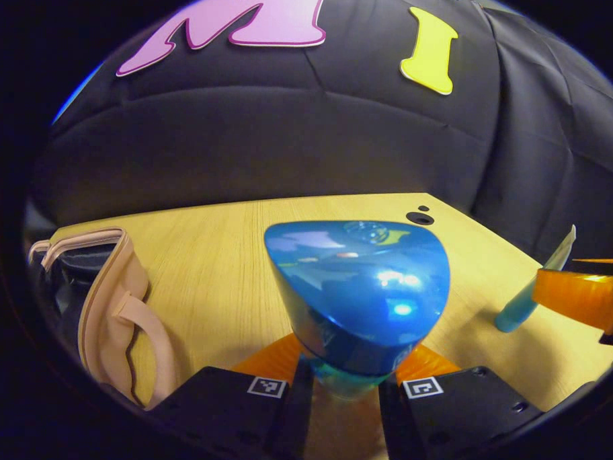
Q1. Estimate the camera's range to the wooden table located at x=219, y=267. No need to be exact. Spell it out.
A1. two hundred forty-three millimetres

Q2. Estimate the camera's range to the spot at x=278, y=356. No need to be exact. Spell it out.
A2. ninety-six millimetres

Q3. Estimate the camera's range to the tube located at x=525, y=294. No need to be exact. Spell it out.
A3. one hundred seven millimetres

